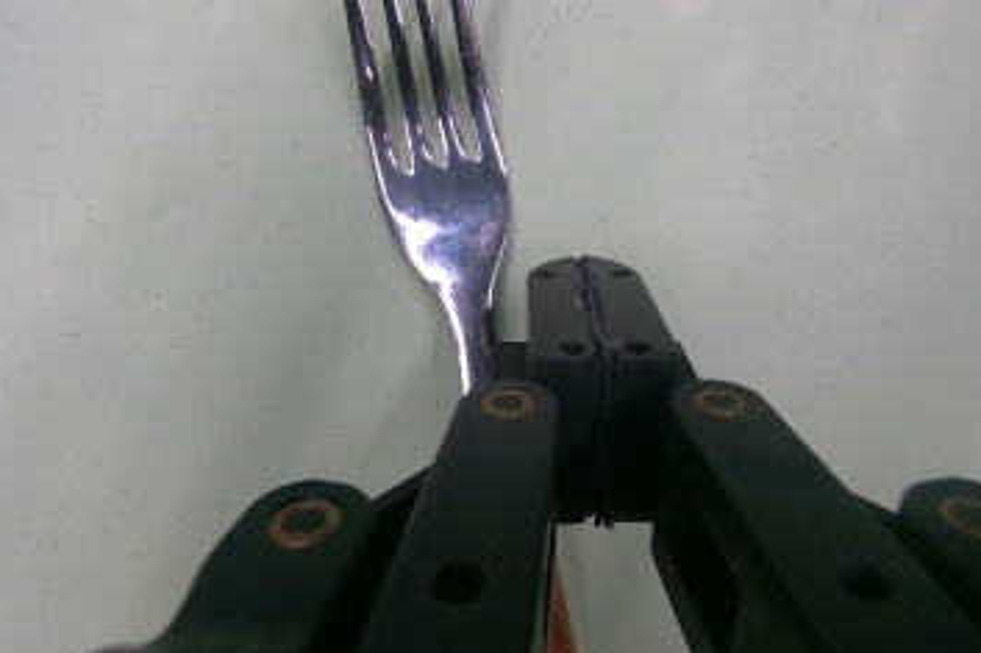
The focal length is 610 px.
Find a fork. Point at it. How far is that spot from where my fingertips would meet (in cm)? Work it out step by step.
Where the fingertips would meet: at (590, 344), depth: about 11.2 cm
Fork: at (443, 187), depth: about 11.6 cm
Forward = object depth - fingertip depth = 11.6 - 11.2 = 0.4 cm
Right of the fingertips: about -2.8 cm
Down from the fingertips: about -3.0 cm
Distance = sqrt(forward^2 + right^2 + down^2) = sqrt(0.4^2 + (-2.8)^2 + (-3.0)^2) = 4.1 cm
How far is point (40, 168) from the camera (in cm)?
10.9
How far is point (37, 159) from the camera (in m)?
0.109
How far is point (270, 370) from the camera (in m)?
0.113
